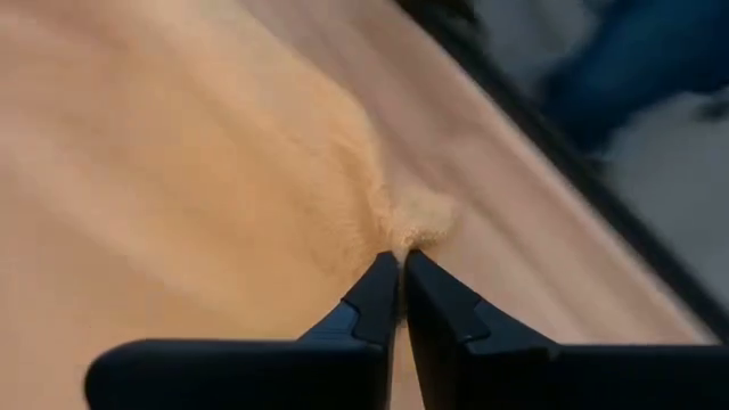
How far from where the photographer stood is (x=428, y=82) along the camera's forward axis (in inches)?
10.25

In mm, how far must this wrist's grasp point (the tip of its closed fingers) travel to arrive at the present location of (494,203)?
152

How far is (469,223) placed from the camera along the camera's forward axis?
240 millimetres

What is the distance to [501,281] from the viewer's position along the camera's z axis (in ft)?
0.76

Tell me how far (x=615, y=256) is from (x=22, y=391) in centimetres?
38.9

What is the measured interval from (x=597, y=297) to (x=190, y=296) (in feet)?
0.84

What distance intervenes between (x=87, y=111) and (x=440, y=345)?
1.025 feet

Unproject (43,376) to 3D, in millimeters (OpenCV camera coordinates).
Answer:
(-206, 107, 233)

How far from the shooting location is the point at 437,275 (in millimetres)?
90

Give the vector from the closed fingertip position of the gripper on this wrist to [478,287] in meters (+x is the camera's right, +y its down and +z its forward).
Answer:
(0.060, 0.031, 0.123)

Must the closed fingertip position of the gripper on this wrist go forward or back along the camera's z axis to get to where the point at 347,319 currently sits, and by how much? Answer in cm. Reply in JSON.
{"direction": "back", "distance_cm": 4.3}

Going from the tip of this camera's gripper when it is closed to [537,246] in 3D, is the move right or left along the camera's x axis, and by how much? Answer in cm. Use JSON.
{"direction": "right", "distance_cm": 9.8}

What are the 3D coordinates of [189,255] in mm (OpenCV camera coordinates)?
(-117, 31, 241)

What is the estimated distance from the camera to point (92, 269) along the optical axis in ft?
0.79

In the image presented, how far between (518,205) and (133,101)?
284 mm

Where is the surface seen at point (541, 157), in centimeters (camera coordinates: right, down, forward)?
(11.6, -3.4, 24.4)

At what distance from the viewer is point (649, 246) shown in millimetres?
229

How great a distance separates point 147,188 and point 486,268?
0.23 m

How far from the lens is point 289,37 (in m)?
0.28

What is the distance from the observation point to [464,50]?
261 millimetres

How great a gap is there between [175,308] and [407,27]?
0.25 m

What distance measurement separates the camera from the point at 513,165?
0.803ft
